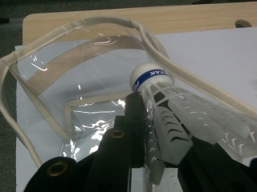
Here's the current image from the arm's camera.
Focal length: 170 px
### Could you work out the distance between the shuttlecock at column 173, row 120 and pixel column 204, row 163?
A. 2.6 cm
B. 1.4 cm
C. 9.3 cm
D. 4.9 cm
A. 2.6 cm

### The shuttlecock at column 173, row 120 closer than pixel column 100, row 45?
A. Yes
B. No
A. Yes

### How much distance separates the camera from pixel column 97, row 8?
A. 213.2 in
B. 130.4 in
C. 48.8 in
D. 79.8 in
C. 48.8 in

